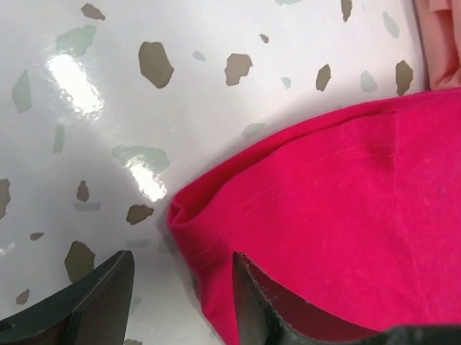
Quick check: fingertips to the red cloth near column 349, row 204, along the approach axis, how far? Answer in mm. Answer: 46
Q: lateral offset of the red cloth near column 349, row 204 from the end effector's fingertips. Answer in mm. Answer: right 93
